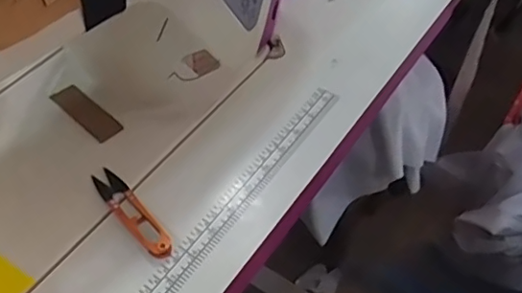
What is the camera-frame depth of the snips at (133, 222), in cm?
45.4
